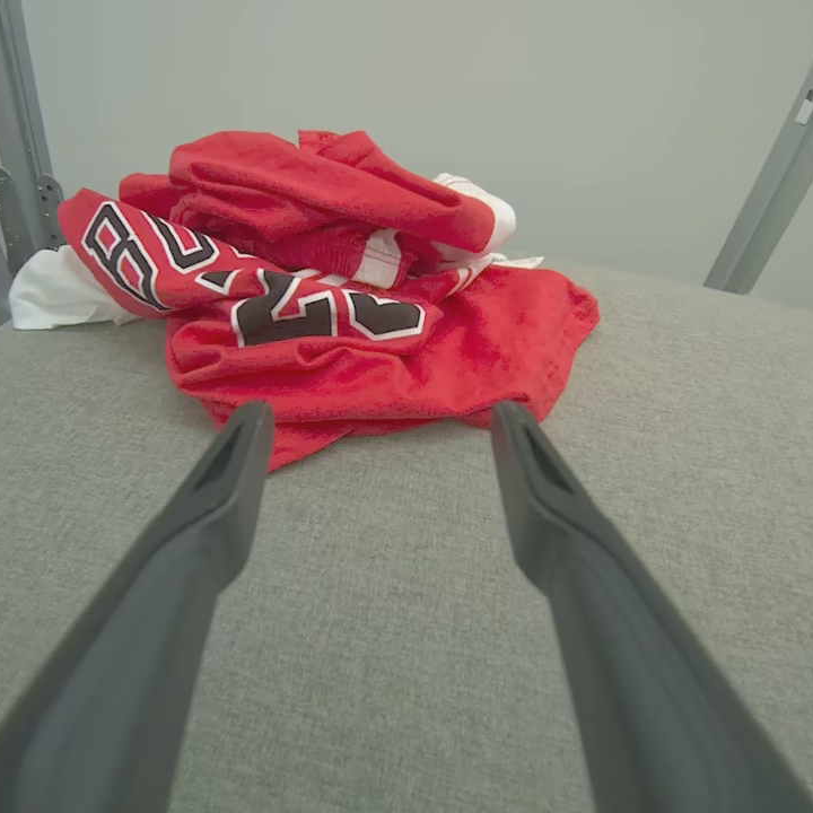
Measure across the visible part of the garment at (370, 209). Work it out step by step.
Real size: about 17.5 cm
Endpoints: (170, 170), (509, 237)
Apparent size = sqrt((509 - 170)^2 + (237 - 170)^2) = 346 px
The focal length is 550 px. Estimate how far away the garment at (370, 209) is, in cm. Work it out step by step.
Depth = focal length * real size / apparent size = 550 * 17.5 / 346 = 27.8 cm
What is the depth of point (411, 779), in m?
0.15
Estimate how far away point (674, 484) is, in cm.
23.1
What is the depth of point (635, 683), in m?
0.06
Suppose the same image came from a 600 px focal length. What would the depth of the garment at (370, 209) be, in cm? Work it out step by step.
Depth = focal length * real size / apparent size = 600 * 17.5 / 346 = 30.3 cm
